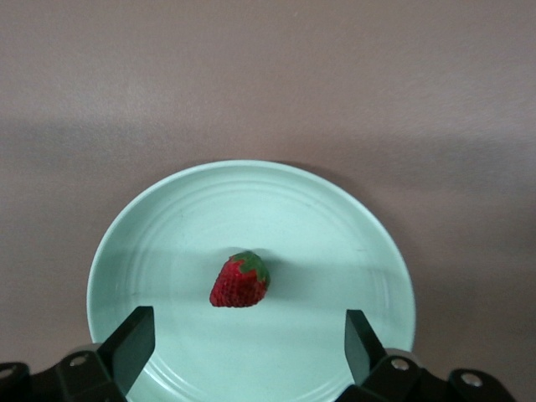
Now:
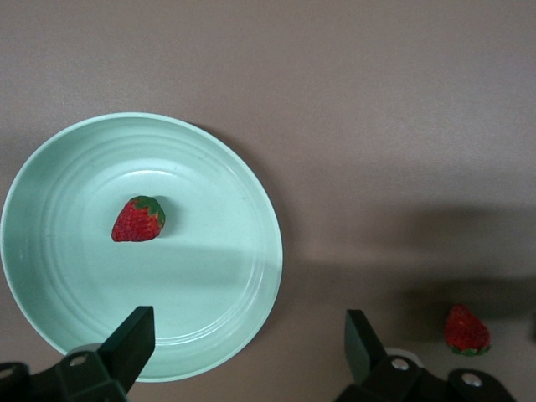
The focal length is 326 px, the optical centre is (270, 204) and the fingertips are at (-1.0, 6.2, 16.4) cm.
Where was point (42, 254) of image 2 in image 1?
[127, 315]
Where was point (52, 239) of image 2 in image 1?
[137, 297]
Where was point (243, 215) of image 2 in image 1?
[357, 268]
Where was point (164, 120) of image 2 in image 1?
[267, 166]
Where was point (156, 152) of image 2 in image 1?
[255, 198]
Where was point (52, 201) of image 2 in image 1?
[137, 257]
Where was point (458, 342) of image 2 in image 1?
out of view
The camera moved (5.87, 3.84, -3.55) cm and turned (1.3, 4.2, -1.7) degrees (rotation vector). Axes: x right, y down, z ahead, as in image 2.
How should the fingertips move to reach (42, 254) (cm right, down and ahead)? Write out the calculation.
Match in image 1: (127, 315)
Lens distortion: small
Corrected for the turn = (127, 315) rotated by (-1.3, -4.2, 1.7) degrees = (93, 323)
Shift in y = 323 - 254 = 69 px
Pixels from centre = 323 - 204 = 119 px
Depth = (focal length · move down - pixels from centre · move ahead) / shift = (326 · 3.84 - 119 · (-3.55)) / 69 = (1251.84 - (-422.45)) / 69 = 1674.29 / 69 = 24.3 cm
Right of the camera ≈ -17.3 cm
Down from the camera ≈ 3.7 cm
From the fingertips = (right, down, depth) - fingertips = (-17.3, 3.7, 24.3) - (-1.0, 6.2, 16.4) = (-16.3, -2.5, 7.9) cm
Between the fingers? no
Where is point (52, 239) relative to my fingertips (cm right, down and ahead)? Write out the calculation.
Match in image 1: (137, 297)
Lens distortion: small
Corrected for the turn = (137, 297) rotated by (-1.3, -4.2, 1.7) degrees = (104, 304)
Shift in y = 304 - 239 = 65 px
Pixels from centre = 304 - 204 = 100 px
Depth = (focal length · move down - pixels from centre · move ahead) / shift = (326 · 3.84 - 100 · (-3.55)) / 65 = (1251.84 - (-355)) / 65 = 1606.84 / 65 = 24.7 cm
Right of the camera ≈ -16.8 cm
Down from the camera ≈ 2.6 cm
From the fingertips = (right, down, depth) - fingertips = (-16.8, 2.6, 24.7) - (-1.0, 6.2, 16.4) = (-15.8, -3.6, 8.3) cm
Between the fingers? no
